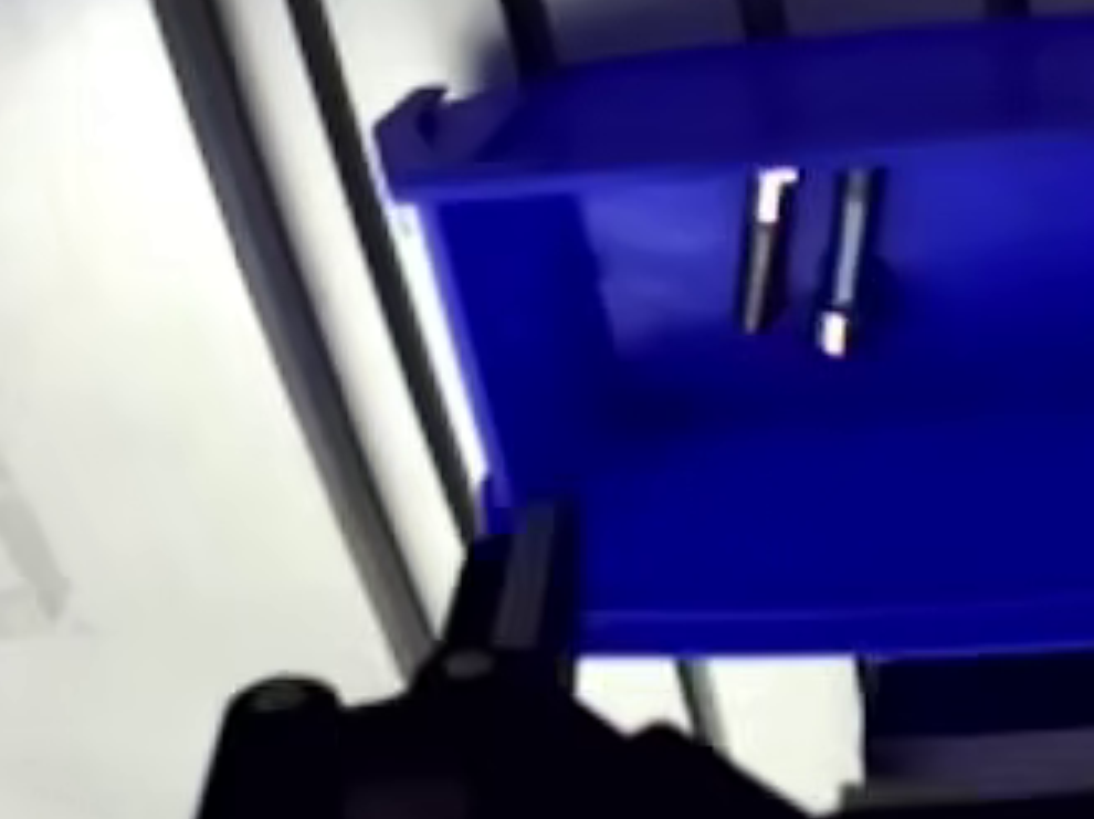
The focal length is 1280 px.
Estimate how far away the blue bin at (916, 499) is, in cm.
24.6
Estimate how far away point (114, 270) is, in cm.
29.8
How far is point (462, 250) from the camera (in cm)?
25.2
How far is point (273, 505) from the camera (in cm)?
32.7
